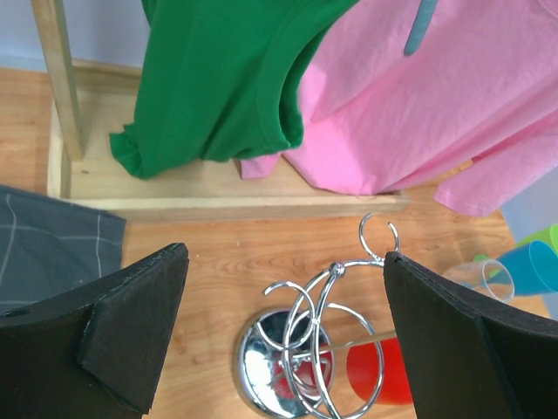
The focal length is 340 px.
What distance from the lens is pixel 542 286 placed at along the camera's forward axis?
514mm

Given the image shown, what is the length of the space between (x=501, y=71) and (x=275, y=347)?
448 millimetres

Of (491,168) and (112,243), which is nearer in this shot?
(112,243)

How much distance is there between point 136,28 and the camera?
0.51 meters

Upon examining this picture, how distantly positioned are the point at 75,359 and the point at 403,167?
1.875ft

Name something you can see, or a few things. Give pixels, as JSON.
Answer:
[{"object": "rack", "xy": [327, 340]}]

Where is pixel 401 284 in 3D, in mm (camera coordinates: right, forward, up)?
(43, 126, -26)

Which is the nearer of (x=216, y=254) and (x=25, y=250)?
(x=25, y=250)

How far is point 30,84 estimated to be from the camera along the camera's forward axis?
0.49 meters

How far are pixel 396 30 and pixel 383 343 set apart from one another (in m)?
0.41

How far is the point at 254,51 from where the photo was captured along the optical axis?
0.877ft

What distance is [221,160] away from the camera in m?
0.45

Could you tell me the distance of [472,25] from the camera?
1.397 feet

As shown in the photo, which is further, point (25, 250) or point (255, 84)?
point (25, 250)

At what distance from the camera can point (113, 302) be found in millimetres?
88

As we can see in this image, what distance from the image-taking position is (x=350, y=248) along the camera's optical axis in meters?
0.60

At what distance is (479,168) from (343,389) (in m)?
0.38

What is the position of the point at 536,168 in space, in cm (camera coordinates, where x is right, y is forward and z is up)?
(34.0, 45.4, 5.9)
